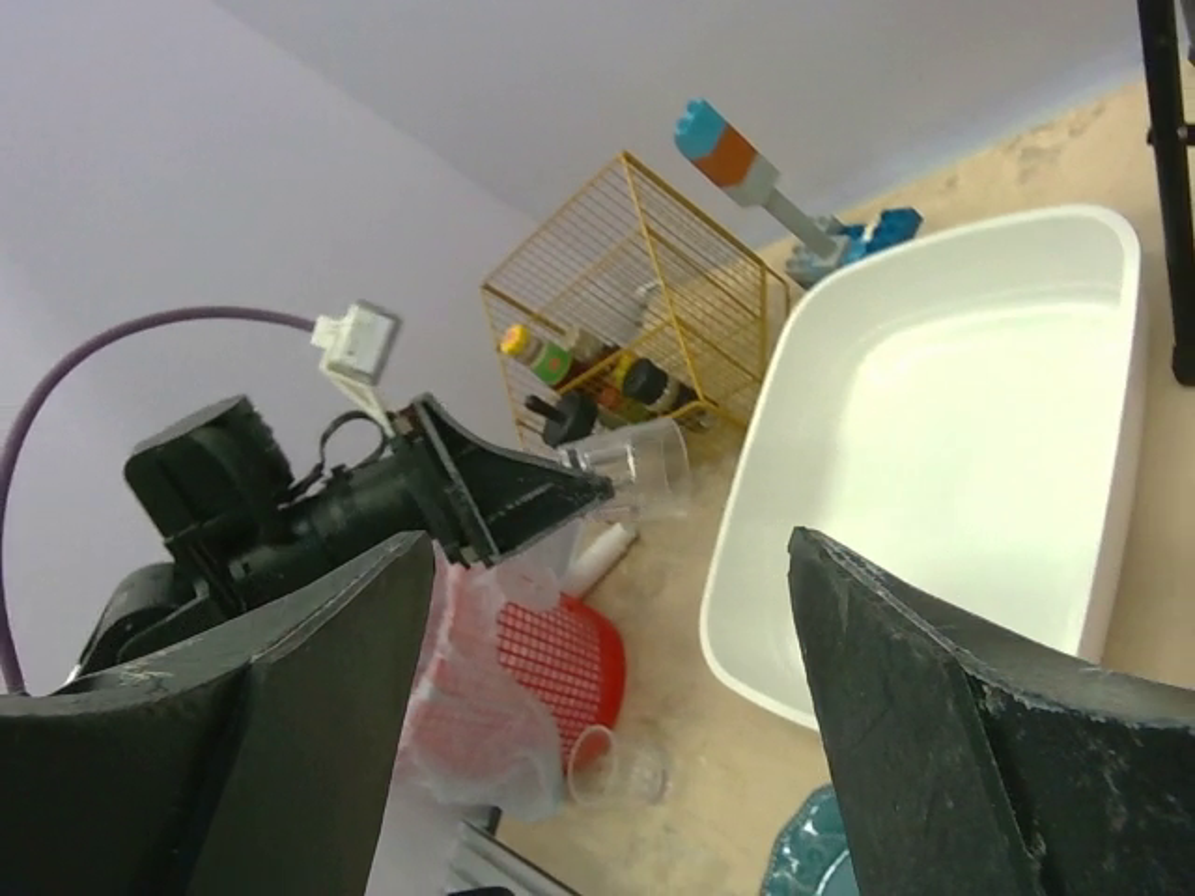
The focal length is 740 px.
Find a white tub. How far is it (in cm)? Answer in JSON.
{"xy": [947, 420], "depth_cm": 55.8}
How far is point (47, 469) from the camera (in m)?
0.656
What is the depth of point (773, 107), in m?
0.716
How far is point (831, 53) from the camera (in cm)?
64.5
